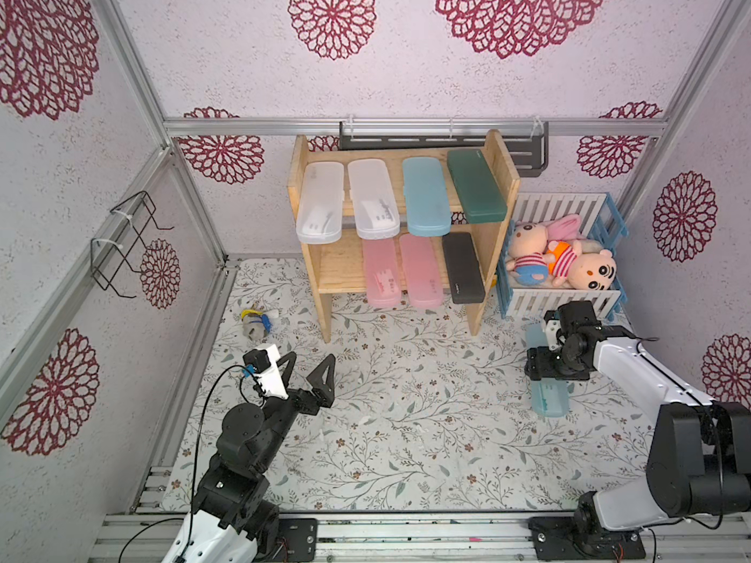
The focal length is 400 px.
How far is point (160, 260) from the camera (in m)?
0.98
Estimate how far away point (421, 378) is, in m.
0.98
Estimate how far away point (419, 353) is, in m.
1.02
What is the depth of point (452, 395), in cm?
94.8
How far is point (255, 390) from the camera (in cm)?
62.3
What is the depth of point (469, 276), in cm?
88.7
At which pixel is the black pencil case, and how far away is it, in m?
(465, 274), 0.896 m
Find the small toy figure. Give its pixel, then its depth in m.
(256, 325), 1.016 m
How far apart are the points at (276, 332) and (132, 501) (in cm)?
46.7
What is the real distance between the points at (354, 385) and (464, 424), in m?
0.27
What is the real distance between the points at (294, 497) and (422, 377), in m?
0.38
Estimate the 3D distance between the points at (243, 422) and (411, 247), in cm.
54.3
